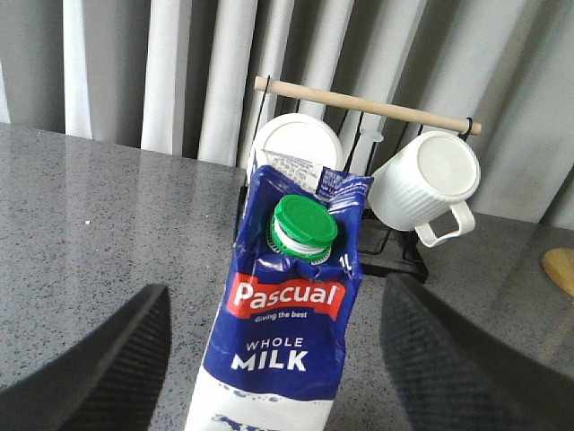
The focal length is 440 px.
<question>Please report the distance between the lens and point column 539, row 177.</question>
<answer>0.68m</answer>
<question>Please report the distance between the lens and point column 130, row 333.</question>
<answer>0.09m</answer>
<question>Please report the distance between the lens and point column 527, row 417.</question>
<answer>0.06m</answer>
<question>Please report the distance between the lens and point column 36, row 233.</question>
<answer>0.44m</answer>
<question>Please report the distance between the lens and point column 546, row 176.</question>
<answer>0.67m</answer>
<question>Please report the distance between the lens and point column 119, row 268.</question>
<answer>0.42m</answer>
